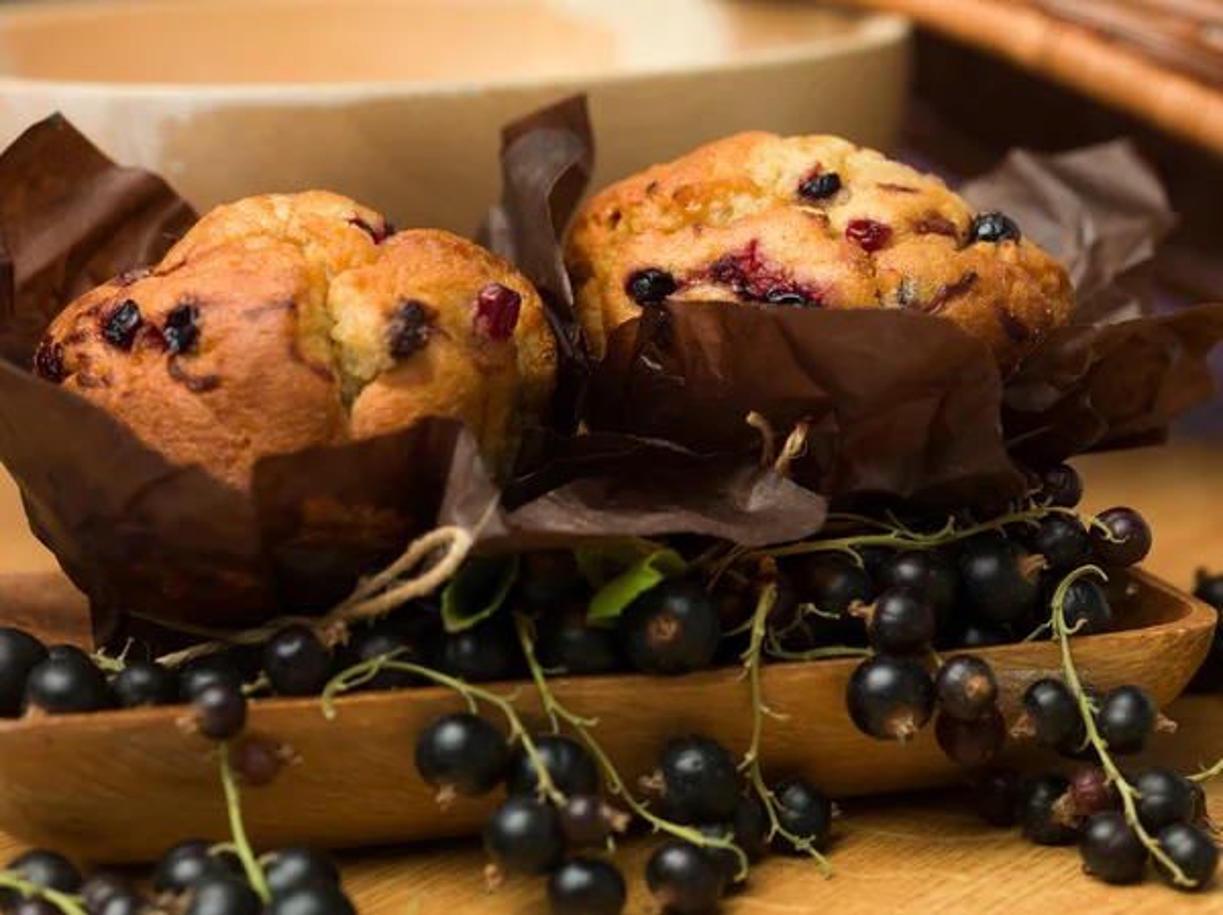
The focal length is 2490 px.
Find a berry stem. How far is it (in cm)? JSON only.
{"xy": [1095, 732], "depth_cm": 33.3}
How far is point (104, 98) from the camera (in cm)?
45.7
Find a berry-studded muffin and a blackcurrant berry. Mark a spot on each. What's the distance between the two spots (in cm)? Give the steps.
Berry-studded muffin: at (308, 339), depth ≈ 34.3 cm
Blackcurrant berry: at (671, 628), depth ≈ 32.8 cm
Difference in the image plane ≈ 6.3 cm
Depth difference = 34.3 − 32.8 = 1.5 cm
Total distance = √(difference in the image plane² + depth difference²) = √(6.3² + 1.5²) = 6.5 cm
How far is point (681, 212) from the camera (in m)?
0.389
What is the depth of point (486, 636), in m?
0.333
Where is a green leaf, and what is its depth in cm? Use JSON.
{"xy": [632, 585], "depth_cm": 33.0}
